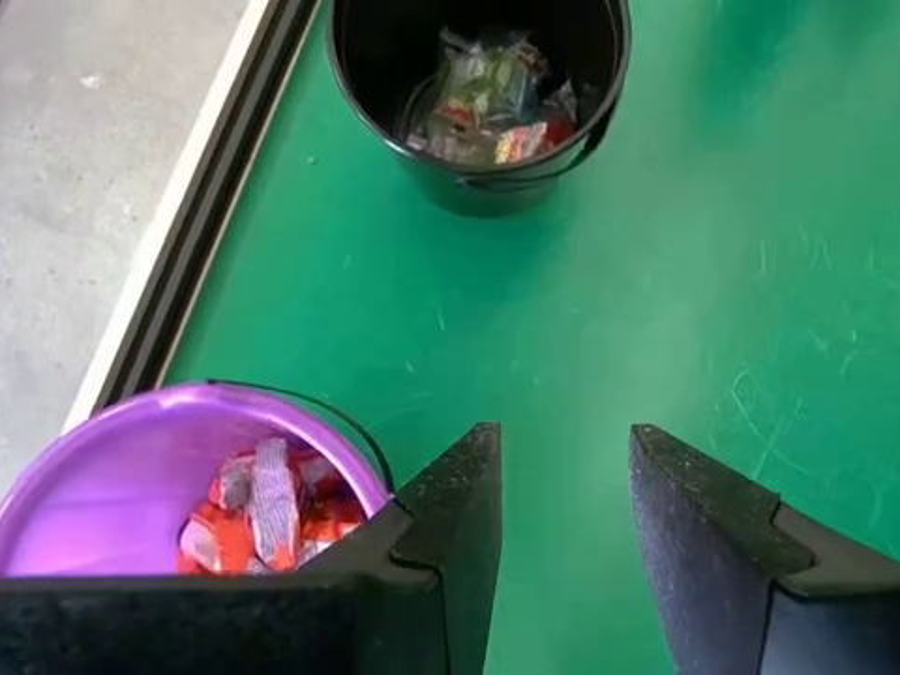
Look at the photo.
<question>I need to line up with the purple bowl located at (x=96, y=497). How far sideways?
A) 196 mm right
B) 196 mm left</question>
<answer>B</answer>
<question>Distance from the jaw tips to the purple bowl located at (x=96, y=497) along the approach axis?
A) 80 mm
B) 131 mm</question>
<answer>B</answer>
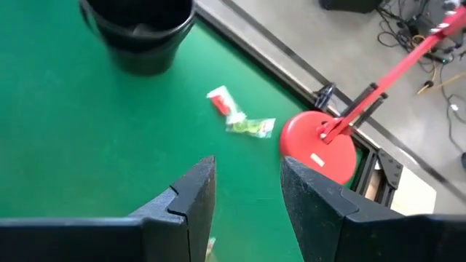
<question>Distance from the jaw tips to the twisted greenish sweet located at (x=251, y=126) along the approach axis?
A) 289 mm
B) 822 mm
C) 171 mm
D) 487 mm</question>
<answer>A</answer>
